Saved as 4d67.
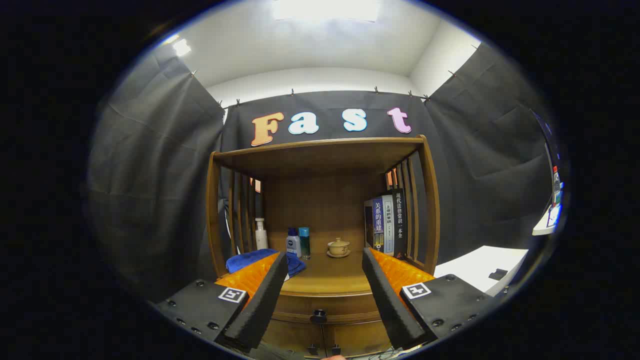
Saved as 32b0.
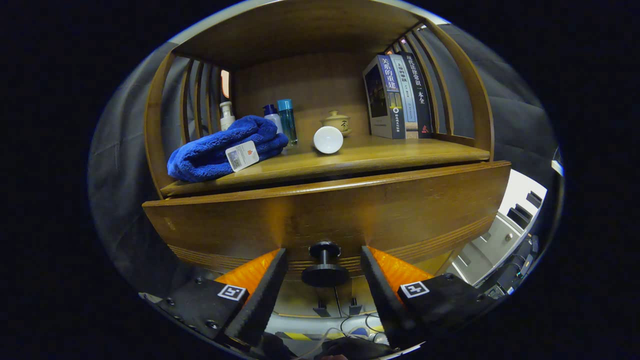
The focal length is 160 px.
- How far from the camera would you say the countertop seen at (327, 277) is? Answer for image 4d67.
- 39.9 cm.
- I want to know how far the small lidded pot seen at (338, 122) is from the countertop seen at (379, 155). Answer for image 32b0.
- 26.0 cm.
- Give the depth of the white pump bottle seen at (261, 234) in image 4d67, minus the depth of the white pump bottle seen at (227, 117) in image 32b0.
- 21.5 cm.
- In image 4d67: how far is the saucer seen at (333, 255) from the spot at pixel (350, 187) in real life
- 33.9 cm.
